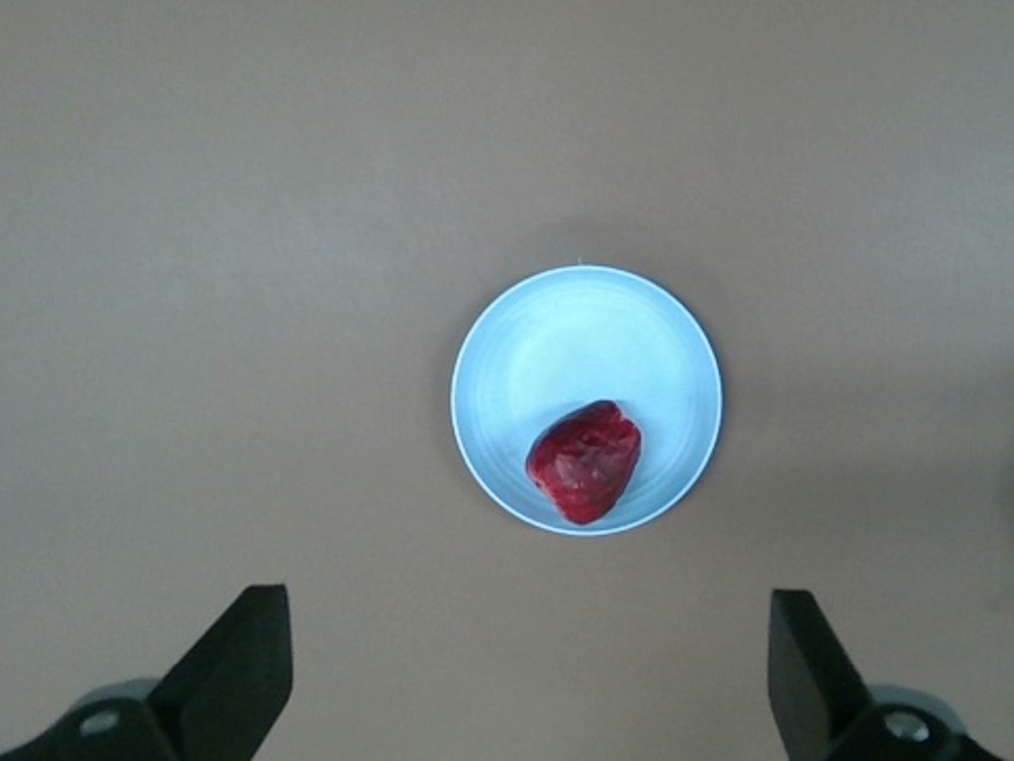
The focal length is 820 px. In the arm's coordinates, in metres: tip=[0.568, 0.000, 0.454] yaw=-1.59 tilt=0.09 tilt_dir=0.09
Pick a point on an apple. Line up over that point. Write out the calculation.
Apple: at (583, 462)
Going straight down, the gripper lands at: (573, 423)
Error right in the image ≈ 0.007 m
Error up in the image ≈ -0.024 m
Image right, in the arm's axes = (cos(yaw), sin(yaw)) = (cos(-1.59), sin(-1.59)) = (-0.019, -1.000)
Image up, in the arm's axes = (-sin(yaw), cos(yaw)) = (1.000, -0.019)
Move = error right * image right + error up * image up = 0.007 * (-0.019, -1.000) + (-0.024) * (1.000, -0.019) = (-0.024, -0.007) m
Target = tip + move = (0.568, 0.000) + (-0.024, -0.007) = (0.544, -0.007) m
Length of the move = sqrt((-0.024)^2 + (-0.007)^2) = 0.025 m
Lined up already (within 0.02 m)? 0.025 >= 0.02, so no
